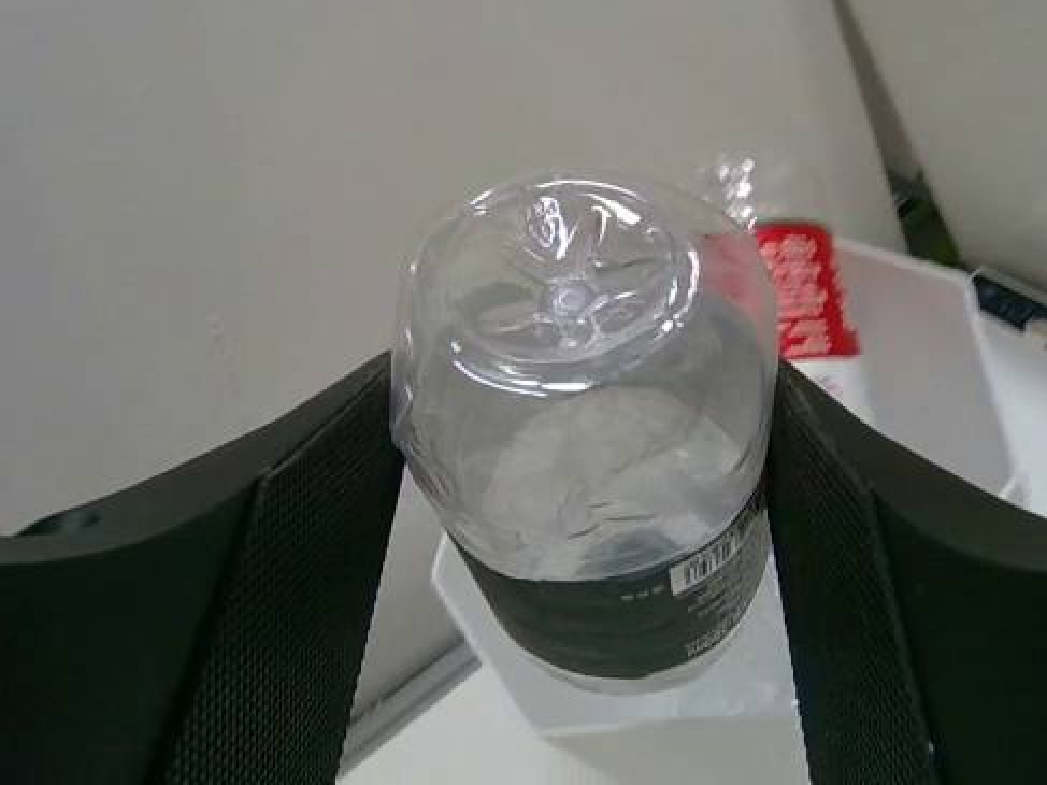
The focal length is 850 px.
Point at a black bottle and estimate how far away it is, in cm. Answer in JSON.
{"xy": [579, 461], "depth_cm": 11.4}
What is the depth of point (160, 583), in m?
0.069
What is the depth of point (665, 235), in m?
0.132
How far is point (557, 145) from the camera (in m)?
0.592
